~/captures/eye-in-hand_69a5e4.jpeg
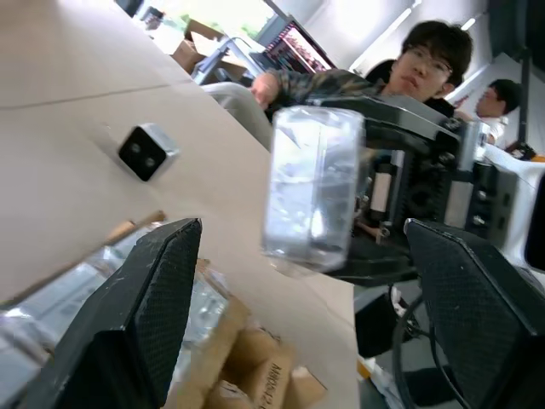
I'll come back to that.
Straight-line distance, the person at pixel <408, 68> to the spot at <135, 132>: 876 mm.
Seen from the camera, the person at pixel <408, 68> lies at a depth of 933 mm.
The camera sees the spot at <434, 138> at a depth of 140 mm.
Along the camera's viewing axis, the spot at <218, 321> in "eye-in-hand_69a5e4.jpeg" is 193 mm out.
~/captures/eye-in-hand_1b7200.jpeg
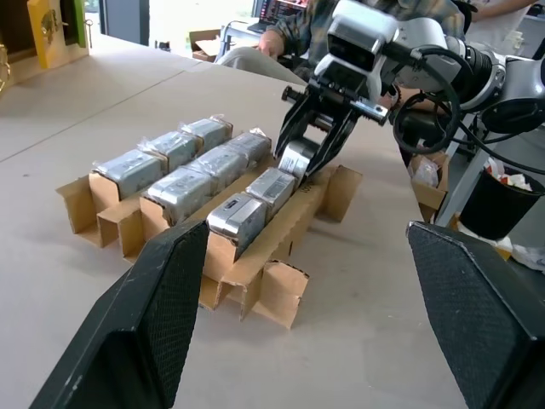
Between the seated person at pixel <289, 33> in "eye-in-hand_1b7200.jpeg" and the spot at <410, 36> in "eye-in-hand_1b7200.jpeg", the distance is 854 mm.
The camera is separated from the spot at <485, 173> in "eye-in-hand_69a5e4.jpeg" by 143 mm.
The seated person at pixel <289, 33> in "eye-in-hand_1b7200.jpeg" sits 1075 mm from the camera.
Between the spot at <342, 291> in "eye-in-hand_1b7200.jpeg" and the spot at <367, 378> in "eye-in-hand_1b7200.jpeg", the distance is 64 mm.
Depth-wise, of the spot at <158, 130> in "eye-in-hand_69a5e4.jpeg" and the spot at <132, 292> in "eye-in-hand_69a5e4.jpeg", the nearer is the spot at <132, 292> in "eye-in-hand_69a5e4.jpeg".
